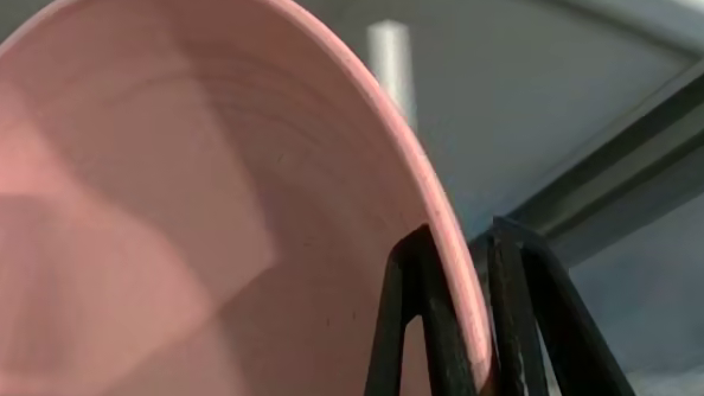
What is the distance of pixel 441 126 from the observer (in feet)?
2.446

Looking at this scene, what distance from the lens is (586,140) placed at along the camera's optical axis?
2.492 ft

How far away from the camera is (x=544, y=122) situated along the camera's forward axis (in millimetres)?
735

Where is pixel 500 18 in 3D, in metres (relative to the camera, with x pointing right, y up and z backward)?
(0.119, 0.141, -0.622)

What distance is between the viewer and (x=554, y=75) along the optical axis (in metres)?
0.678

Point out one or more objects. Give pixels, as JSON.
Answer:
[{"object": "plate", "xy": [133, 350]}]

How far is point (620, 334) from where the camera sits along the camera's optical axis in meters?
1.009

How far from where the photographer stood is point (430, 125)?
28.96 inches

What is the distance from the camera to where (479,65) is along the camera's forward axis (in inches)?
26.35

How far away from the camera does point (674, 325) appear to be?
3.232 feet

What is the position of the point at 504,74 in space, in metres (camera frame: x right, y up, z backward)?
(0.134, 0.107, -0.680)
